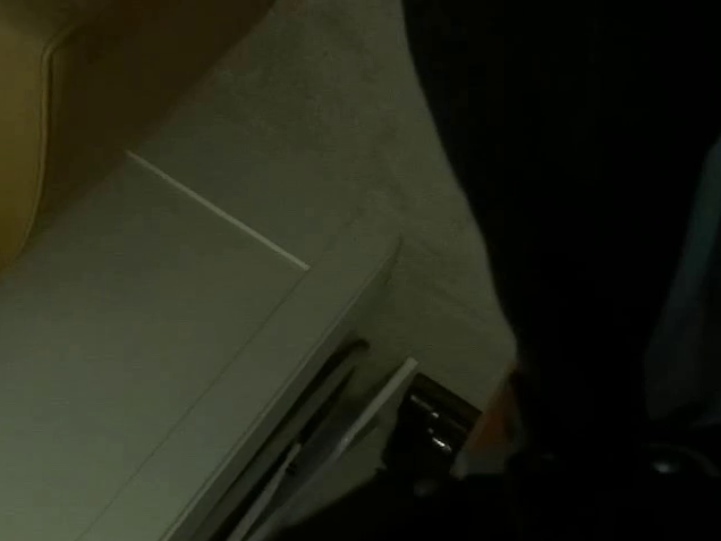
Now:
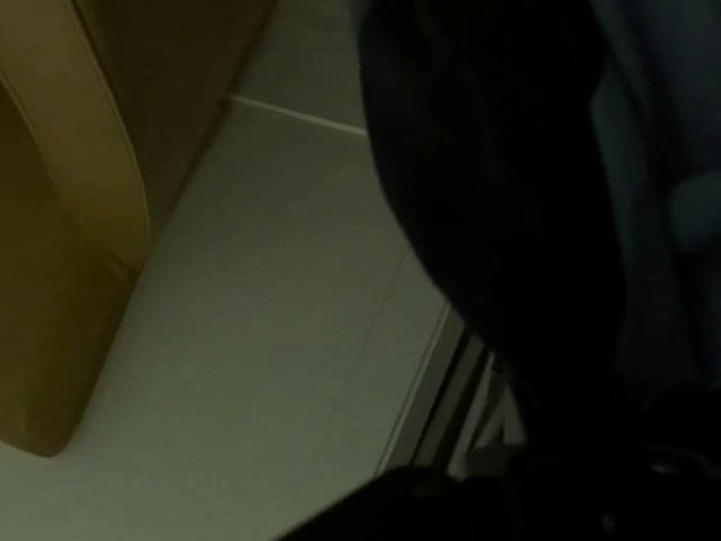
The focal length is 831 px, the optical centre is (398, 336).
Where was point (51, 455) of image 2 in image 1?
out of view
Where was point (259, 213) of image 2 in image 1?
[115, 267]
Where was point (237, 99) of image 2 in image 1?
[131, 155]
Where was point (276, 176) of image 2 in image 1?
[143, 238]
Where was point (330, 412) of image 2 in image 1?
[127, 473]
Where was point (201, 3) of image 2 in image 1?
[141, 85]
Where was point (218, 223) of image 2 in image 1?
[72, 264]
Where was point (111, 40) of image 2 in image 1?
[63, 103]
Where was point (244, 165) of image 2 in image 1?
[115, 218]
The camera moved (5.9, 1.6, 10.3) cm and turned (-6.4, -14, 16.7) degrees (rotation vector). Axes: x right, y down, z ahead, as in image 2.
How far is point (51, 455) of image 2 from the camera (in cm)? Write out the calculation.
Match in image 1: out of view, so can't triangulate
Estimated depth ≈ 111.9 cm
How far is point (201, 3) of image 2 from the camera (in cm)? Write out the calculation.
Match in image 1: (141, 85)
Lens distortion: small
With the camera's turn undone = (141, 85) rotated by (6.4, 14, -16.7) degrees = (272, 53)
Disparity in x = 272 - 201 = 71 px
Pixels from centre = 272 - 398 = -126 px
Depth = (focal length * move right - pixels from centre * move ahead) / disparity = (831 * 5.9 - (-126) * 10.3) / 71 = (4902.9 - (-1297.8)) / 71 = 6200.7 / 71 = 87.3 cm
